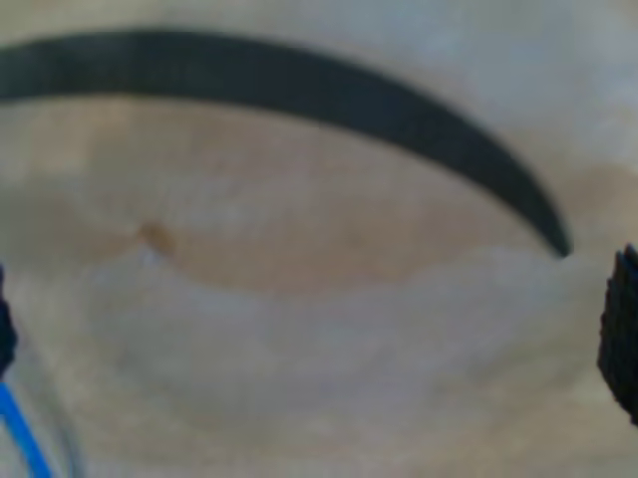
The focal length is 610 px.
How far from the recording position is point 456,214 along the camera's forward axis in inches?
7.68

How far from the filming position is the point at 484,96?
6.98 inches

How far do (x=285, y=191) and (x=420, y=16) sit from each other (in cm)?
6.6

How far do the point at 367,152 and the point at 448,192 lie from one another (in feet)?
0.094

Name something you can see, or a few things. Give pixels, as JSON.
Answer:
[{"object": "dark band", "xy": [329, 90]}, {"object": "cable", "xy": [23, 434]}]

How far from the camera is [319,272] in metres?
0.206

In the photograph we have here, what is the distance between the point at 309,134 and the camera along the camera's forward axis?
0.607 ft

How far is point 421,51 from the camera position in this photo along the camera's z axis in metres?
0.172

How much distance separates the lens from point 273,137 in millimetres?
186

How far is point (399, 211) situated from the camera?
0.196 meters

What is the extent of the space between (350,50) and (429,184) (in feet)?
0.157

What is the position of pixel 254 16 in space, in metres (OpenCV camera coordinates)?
(-0.020, -0.062, 0.171)

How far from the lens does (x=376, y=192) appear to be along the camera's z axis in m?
0.193

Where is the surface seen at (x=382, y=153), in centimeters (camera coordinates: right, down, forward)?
(1.7, -2.6, 18.7)
